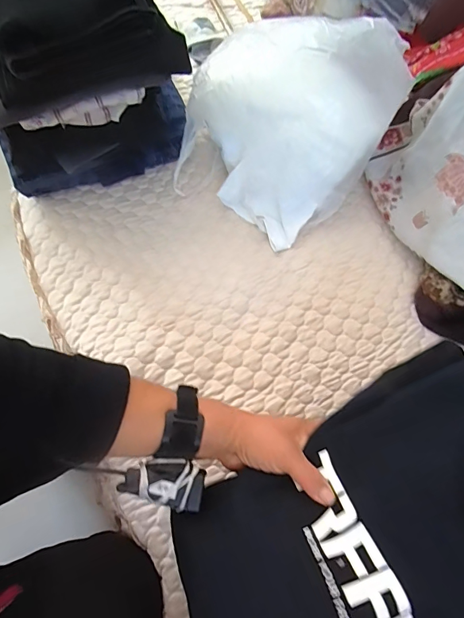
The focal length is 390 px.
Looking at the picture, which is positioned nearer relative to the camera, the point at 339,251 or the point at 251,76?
the point at 251,76

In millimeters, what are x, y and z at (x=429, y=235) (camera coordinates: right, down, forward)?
(278, -103, 550)

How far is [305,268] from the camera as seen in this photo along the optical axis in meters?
0.58

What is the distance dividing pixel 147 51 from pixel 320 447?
472 millimetres

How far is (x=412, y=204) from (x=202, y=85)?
346mm

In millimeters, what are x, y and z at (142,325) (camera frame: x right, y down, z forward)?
(-122, 22, 531)

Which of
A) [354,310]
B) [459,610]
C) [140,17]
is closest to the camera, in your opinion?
[459,610]

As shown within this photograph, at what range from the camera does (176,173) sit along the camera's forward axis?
2.033 ft

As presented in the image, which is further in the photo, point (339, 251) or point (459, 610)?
point (339, 251)

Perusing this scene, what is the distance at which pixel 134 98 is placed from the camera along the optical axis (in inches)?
19.67

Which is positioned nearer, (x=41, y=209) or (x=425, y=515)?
(x=425, y=515)

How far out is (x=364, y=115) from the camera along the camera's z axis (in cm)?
53.3

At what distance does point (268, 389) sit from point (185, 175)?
0.36 metres

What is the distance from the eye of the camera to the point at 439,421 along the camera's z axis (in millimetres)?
325

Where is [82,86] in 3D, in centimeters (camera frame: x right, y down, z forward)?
(-17.2, -25.7, 44.7)

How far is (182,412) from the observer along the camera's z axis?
0.35 m

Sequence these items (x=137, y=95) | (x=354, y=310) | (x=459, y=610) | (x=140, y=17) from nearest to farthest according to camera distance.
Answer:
1. (x=459, y=610)
2. (x=140, y=17)
3. (x=137, y=95)
4. (x=354, y=310)

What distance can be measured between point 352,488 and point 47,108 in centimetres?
51.4

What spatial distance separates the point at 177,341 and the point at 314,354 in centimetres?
18.8

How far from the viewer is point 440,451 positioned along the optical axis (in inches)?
12.38

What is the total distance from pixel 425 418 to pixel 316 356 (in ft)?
0.69

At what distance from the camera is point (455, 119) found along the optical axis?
1.658 ft

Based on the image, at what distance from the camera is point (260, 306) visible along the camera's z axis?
55.7cm
